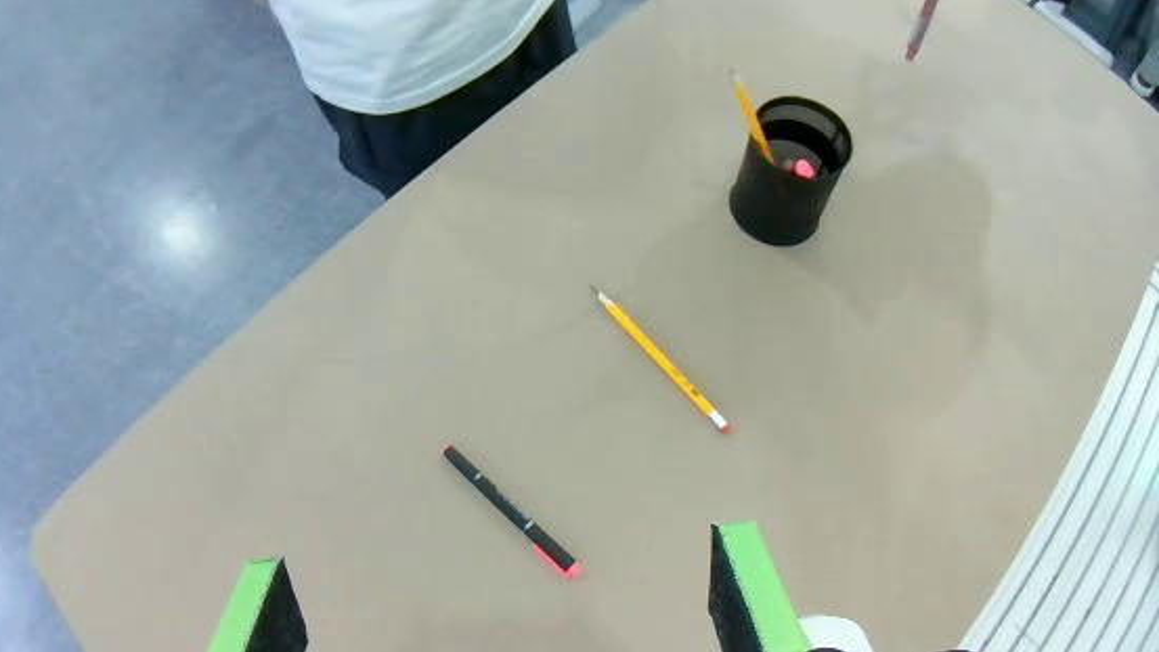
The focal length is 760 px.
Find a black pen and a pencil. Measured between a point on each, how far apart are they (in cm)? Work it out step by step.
Black pen: pixel (510, 510), depth ≈ 54.2 cm
Pencil: pixel (661, 361), depth ≈ 58.2 cm
Difference in the image plane ≈ 15.9 cm
Depth difference = 58.2 − 54.2 = 4.0 cm
Total distance = √(difference in the image plane² + depth difference²) = √(15.9² + 4.0²) = 16.4 cm
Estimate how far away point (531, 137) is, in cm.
68.3
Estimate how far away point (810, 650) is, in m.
0.10
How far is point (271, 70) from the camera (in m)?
2.01
